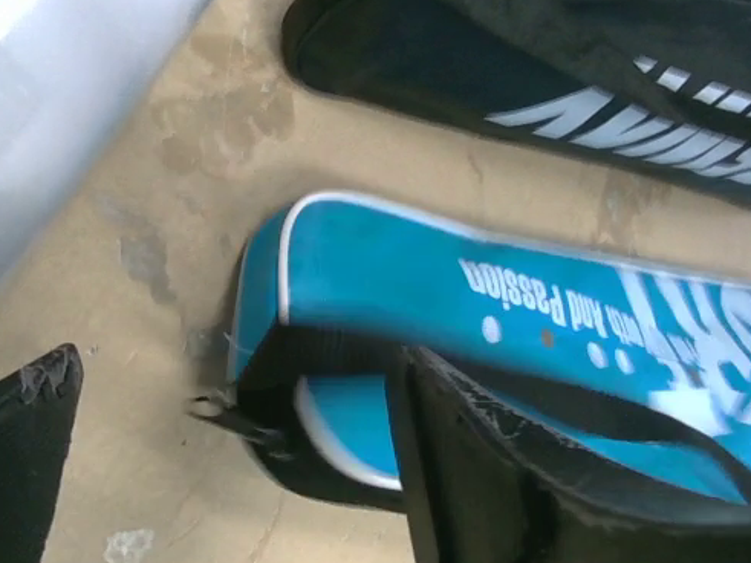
How far ahead of the fingertips is the blue cover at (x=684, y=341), measured along the gripper's pointing direction?
Options: 7 centimetres | 23 centimetres | 13 centimetres
Answer:
13 centimetres
Test item: indicate whether the blue cover is located left or right of the gripper.
Options: right | left
Answer:
right
